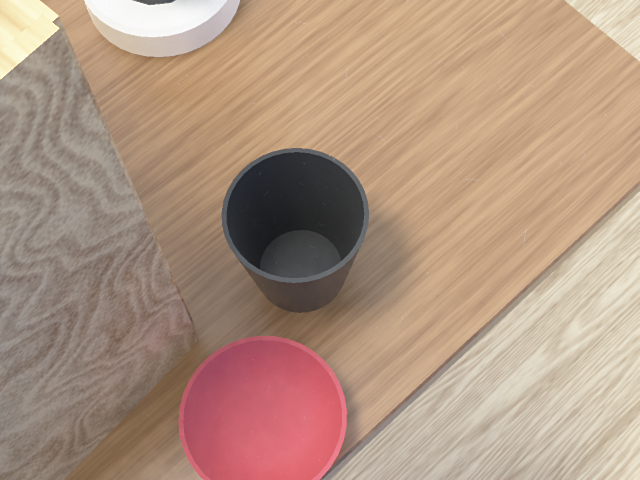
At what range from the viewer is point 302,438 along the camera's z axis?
65.4 centimetres

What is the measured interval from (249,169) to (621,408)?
3.828 ft

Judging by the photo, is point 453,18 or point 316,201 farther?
point 453,18

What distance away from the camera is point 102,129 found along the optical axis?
1.344ft

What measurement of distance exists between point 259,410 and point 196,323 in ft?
0.253

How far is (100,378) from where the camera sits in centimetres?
58.6

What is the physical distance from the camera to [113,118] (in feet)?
2.475

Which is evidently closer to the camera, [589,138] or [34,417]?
[34,417]

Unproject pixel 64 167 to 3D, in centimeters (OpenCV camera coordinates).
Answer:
(-10.4, -3.0, 40.5)

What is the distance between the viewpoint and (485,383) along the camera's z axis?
163.5 centimetres

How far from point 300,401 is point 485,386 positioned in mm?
1019

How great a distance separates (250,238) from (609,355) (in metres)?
1.126

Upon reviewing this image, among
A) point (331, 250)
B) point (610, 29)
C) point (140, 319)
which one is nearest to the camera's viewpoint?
point (140, 319)

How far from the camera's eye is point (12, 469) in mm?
569

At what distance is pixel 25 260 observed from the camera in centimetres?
42.9

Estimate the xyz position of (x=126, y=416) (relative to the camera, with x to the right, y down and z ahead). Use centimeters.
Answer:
(-12.9, 11.8, 66.6)

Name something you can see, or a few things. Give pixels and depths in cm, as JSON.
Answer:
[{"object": "cup", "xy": [296, 225], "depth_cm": 70.6}]

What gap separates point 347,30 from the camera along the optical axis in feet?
2.561
